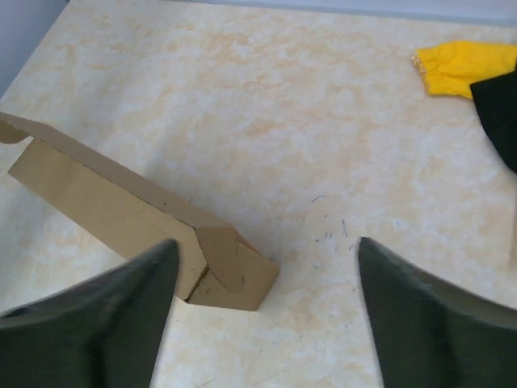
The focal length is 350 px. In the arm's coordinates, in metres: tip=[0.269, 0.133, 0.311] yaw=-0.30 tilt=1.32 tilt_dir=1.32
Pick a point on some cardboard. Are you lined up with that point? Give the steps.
Cardboard: at (133, 214)
Where the gripper would land, going straight down: (321, 321)
Error right in the picture ≈ -0.144 m
Error up in the picture ≈ 0.071 m
Picture right, in the arm's axes = (cos(yaw), sin(yaw)) = (cos(-0.30), sin(-0.30)) = (0.955, -0.296)
Picture up, in the arm's axes = (-sin(yaw), cos(yaw)) = (0.296, 0.955)
Move = error right × picture right + error up × picture up = -0.144 × (0.955, -0.296) + 0.071 × (0.296, 0.955) = (-0.117, 0.110) m
Goal = tip + move = (0.269, 0.133) + (-0.117, 0.110) = (0.152, 0.243) m
Distance to move = √((-0.117)² + 0.110²) = 0.161 m
Lined up (within 0.02 m)? 0.161 ≥ 0.02, so no
